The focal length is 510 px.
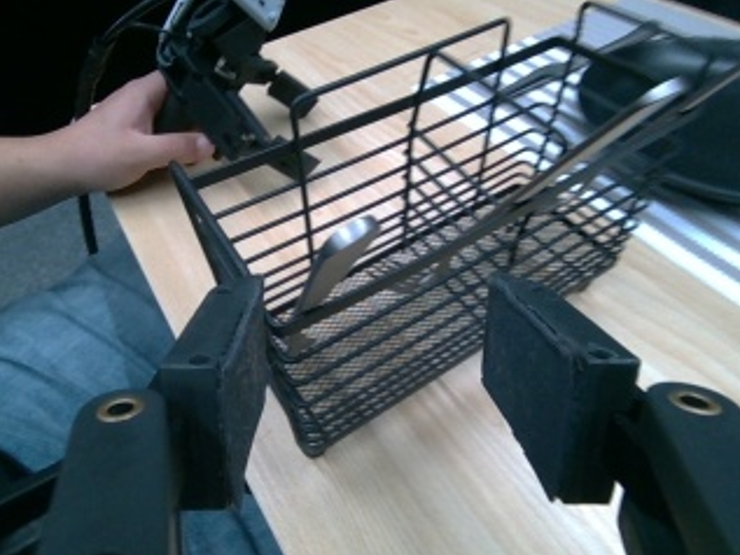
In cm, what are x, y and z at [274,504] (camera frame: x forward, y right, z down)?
(23.5, -4.5, 10.7)

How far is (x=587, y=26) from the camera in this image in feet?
1.718

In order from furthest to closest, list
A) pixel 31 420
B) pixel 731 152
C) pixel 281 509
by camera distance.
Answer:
pixel 731 152 → pixel 31 420 → pixel 281 509

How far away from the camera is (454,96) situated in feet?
1.476

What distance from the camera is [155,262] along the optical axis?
33.5 centimetres

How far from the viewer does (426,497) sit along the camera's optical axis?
0.237m

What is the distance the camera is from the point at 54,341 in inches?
14.57

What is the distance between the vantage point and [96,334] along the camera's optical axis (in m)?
0.380

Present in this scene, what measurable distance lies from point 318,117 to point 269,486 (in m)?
0.312

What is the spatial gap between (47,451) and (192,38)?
28.8 centimetres

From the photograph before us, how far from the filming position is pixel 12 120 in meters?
1.171

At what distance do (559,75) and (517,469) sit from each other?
35.9 cm

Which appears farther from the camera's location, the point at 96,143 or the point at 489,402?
the point at 96,143

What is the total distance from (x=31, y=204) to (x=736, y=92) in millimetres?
552

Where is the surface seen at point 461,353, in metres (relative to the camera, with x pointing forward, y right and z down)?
(0.280, 0.049, 0.041)

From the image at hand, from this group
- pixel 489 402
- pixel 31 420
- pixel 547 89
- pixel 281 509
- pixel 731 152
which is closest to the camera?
pixel 281 509

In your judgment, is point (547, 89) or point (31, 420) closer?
point (31, 420)

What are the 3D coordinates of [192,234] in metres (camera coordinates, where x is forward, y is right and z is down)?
(0.351, -0.126, -0.031)

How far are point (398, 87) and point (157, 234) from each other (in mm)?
253

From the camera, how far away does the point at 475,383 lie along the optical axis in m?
0.274

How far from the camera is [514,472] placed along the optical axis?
0.244 m

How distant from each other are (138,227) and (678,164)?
38.7cm

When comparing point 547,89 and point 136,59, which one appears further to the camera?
point 136,59
